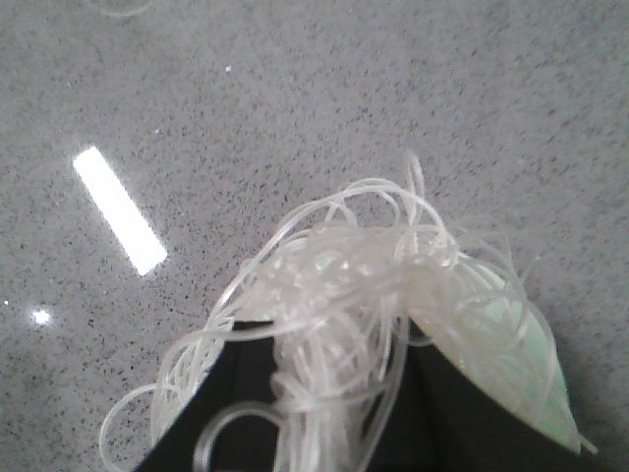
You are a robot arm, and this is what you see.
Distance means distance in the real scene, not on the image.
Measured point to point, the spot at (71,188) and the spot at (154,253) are 12 cm apart.
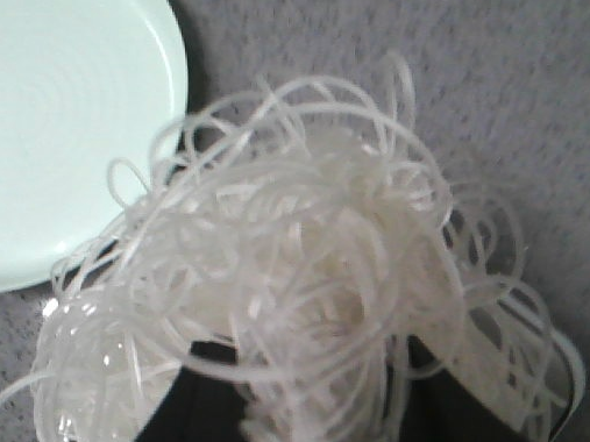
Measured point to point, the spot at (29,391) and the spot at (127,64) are 16 cm apart.
